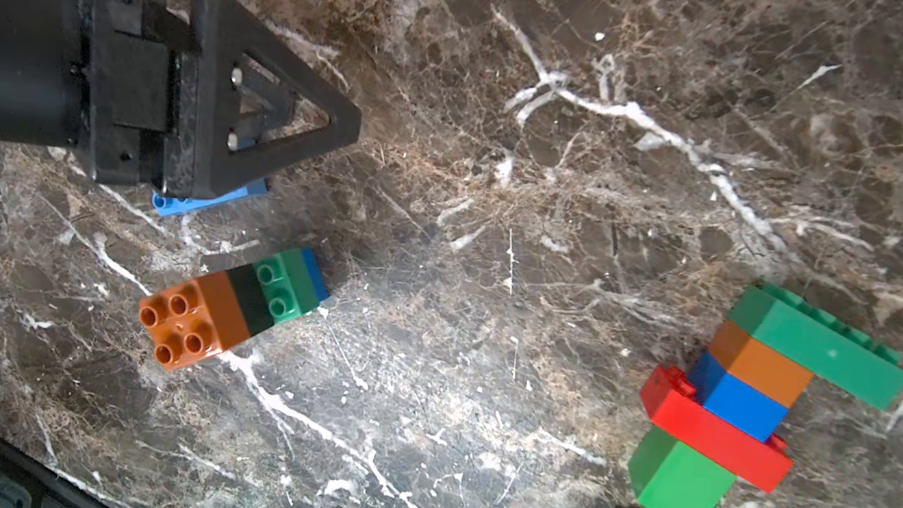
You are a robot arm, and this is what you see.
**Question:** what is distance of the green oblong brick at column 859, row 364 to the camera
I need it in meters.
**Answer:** About 0.204 meters

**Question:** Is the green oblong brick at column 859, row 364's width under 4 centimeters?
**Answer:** Yes

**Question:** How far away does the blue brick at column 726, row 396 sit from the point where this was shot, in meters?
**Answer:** About 0.218 meters

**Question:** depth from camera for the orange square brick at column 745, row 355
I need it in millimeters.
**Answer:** About 214 millimeters

